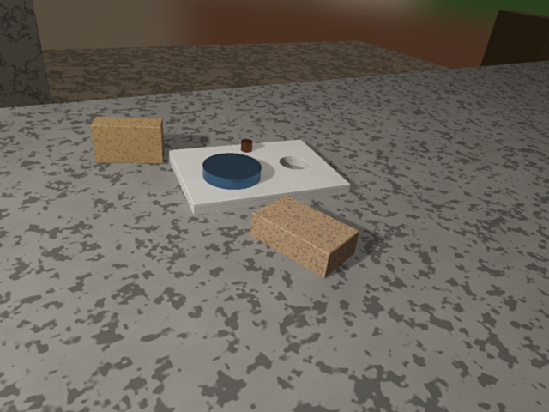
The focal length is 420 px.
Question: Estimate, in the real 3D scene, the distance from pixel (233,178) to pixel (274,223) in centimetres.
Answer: About 7.5 centimetres.

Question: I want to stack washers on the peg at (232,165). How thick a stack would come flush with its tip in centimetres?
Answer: About 1.1 centimetres.

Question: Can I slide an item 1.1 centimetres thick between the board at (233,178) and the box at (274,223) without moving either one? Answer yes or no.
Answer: Yes.

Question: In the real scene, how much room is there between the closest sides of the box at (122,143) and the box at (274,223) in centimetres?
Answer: About 14.4 centimetres.

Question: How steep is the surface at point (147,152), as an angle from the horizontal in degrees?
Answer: About 90 deg.

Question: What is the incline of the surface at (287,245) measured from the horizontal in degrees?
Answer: About 90 deg.

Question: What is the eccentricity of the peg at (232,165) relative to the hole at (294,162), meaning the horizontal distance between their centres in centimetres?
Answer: About 7.2 centimetres.

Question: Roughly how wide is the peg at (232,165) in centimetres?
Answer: About 5.4 centimetres.

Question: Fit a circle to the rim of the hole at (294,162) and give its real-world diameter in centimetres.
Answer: About 3.1 centimetres.

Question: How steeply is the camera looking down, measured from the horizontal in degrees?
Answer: About 31 deg.

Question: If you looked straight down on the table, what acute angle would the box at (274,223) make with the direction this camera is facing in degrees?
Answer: About 53 deg.

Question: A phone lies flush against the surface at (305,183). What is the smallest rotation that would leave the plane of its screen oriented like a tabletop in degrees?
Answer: About 0 deg.

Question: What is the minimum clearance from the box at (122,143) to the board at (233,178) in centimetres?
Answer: About 0.5 centimetres.

